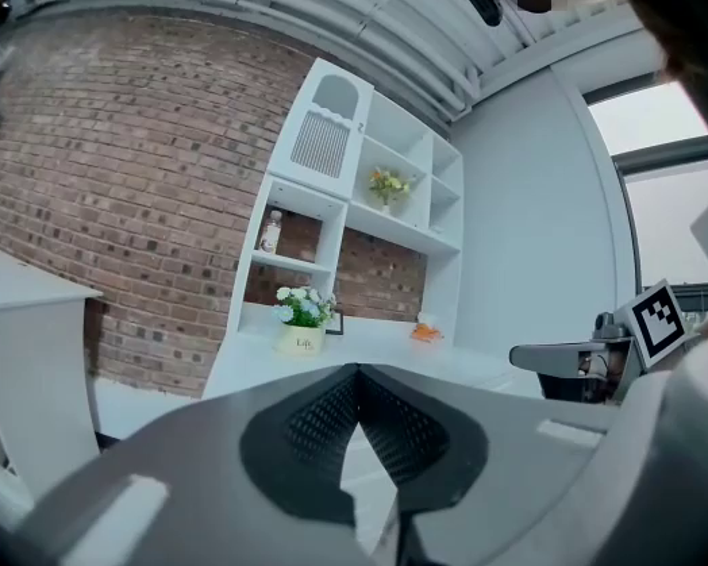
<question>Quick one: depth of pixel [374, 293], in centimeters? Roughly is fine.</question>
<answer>Close to 114cm.</answer>
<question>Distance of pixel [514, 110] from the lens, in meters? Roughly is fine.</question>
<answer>Depth: 1.04m.</answer>
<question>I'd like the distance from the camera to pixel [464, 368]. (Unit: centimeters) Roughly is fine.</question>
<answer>Looks like 62cm.</answer>
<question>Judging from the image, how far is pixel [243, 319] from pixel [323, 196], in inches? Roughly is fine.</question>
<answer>roughly 20in</answer>
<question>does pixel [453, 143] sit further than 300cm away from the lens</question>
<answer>no</answer>
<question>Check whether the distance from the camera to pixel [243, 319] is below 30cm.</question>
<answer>no</answer>
